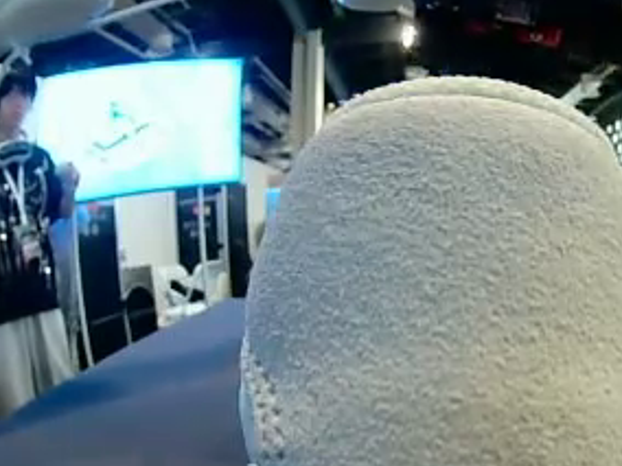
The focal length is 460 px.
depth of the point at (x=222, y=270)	407 cm
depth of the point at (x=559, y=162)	6 cm
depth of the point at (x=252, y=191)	511 cm
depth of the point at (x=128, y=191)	202 cm
